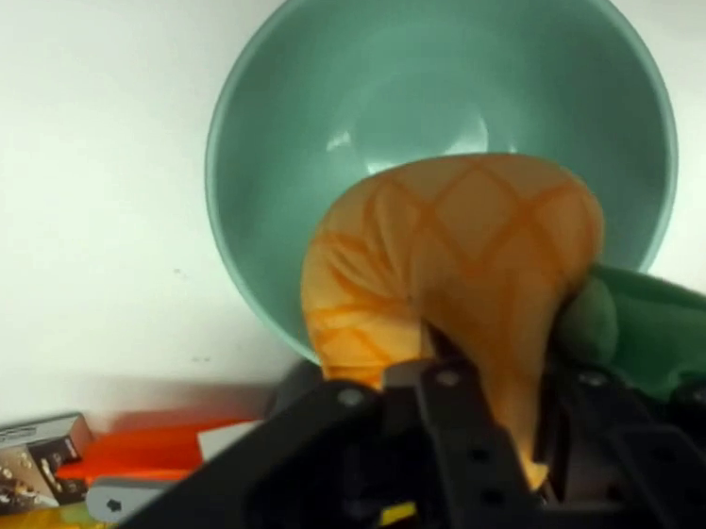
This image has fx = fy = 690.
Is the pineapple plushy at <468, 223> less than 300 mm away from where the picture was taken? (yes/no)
yes
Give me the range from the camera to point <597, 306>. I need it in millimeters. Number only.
141
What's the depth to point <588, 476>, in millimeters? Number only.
109
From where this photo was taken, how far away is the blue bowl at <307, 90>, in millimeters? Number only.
275
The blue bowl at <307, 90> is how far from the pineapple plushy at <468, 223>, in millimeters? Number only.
145
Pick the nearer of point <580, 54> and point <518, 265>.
point <518, 265>
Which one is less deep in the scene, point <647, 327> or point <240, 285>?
point <647, 327>
